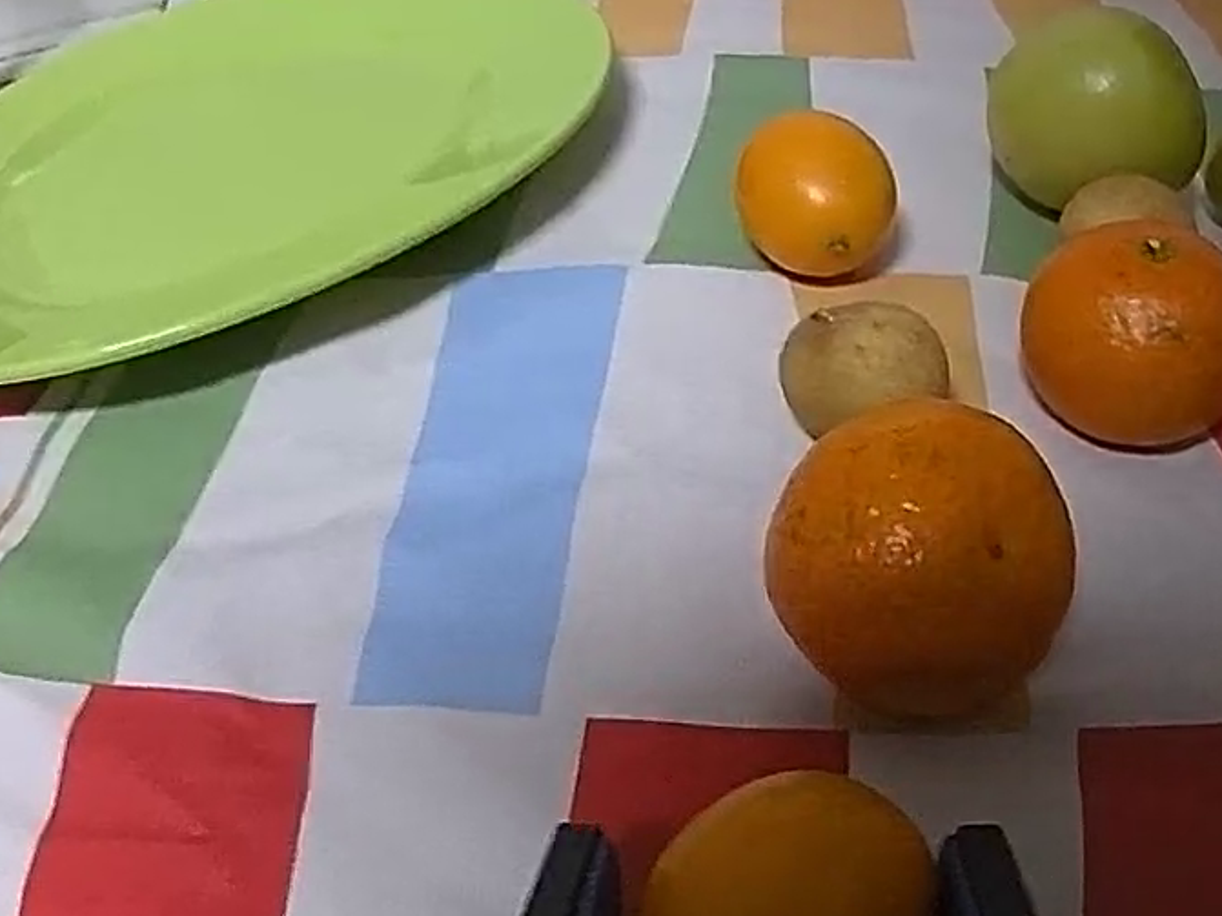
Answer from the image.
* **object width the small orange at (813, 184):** 3.2 cm
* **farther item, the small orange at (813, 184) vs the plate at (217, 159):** The plate
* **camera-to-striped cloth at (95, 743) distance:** 14.6 cm
